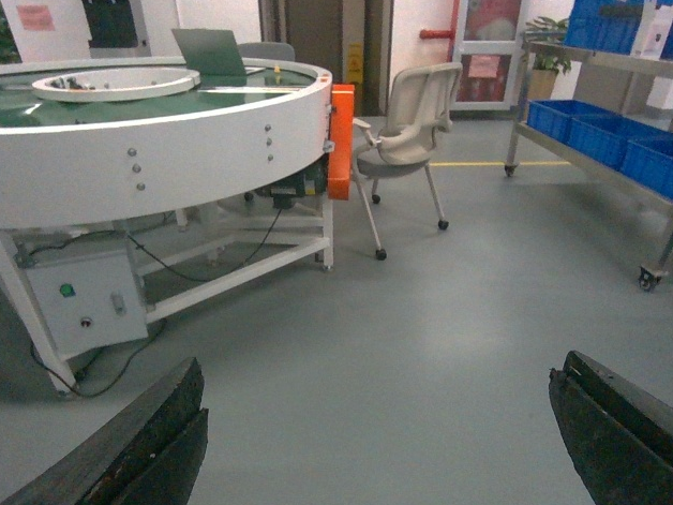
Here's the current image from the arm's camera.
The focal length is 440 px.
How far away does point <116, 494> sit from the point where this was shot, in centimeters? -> 6.8 cm
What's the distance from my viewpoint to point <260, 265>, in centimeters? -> 175.1 cm
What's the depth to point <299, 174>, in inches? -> 65.3 in
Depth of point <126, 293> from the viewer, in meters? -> 1.302 m
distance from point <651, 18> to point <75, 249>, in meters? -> 2.464 m
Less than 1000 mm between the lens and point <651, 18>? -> No
